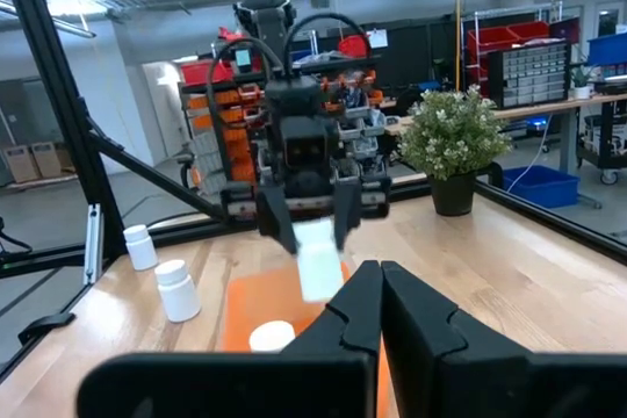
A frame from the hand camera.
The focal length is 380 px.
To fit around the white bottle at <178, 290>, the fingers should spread 4 cm.
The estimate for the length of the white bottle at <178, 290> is 8 cm.
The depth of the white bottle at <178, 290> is 48 cm.
